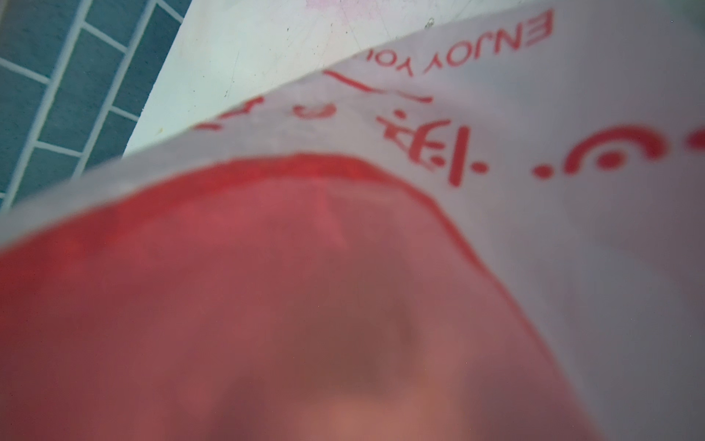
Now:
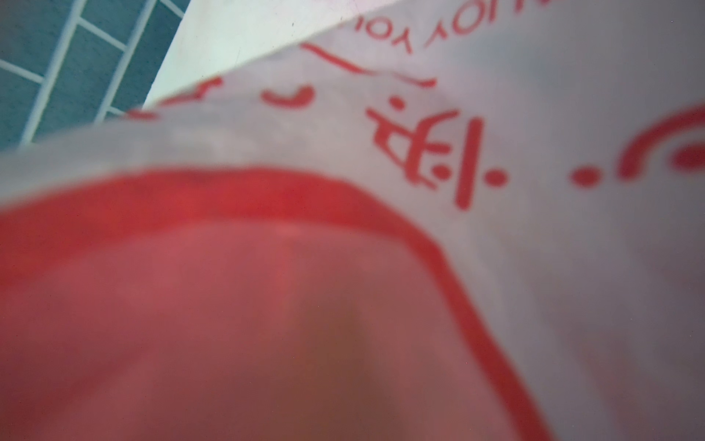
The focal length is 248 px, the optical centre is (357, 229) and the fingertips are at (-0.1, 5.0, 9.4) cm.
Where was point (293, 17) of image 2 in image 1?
[287, 23]
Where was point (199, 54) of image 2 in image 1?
[200, 56]
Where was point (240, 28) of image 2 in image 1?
[238, 32]
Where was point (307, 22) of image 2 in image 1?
[301, 28]
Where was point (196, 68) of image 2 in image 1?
[197, 69]
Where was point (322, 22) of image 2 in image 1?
[315, 29]
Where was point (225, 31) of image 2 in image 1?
[224, 35]
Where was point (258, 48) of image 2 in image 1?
[256, 51]
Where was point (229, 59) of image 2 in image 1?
[229, 60]
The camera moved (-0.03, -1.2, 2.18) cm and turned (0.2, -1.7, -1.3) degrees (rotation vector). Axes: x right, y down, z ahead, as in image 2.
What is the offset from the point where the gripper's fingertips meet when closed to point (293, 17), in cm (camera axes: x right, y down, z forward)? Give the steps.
In image 1: (287, 23)
Lens distortion: small
Corrected for the turn = (287, 23) rotated by (-0.2, 1.7, 1.3) degrees = (300, 25)
Disparity in y = 25 − 17 = 8 px, too small to triangulate
Estimated depth ≈ 17.2 cm
Right of the camera ≈ -4.5 cm
Down from the camera ≈ -13.8 cm
From the fingertips = (right, down, depth) − fingertips = (-4.5, -13.8, 17.2) − (-0.1, 5.0, 9.4) = (-4.4, -18.8, 7.8) cm
Would the fingertips close on that exact spot? no
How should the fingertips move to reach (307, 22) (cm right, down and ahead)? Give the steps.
In image 1: (301, 28)
Lens distortion: small
Corrected for the turn = (301, 28) rotated by (-0.2, 1.7, 1.3) degrees = (313, 29)
Disparity in y = 29 − 22 = 7 px, too small to triangulate
Estimated depth ≈ 16.6 cm
Right of the camera ≈ -3.4 cm
Down from the camera ≈ -13.0 cm
From the fingertips = (right, down, depth) − fingertips = (-3.4, -13.0, 16.6) − (-0.1, 5.0, 9.4) = (-3.3, -18.0, 7.2) cm
Would the fingertips close on that exact spot? no
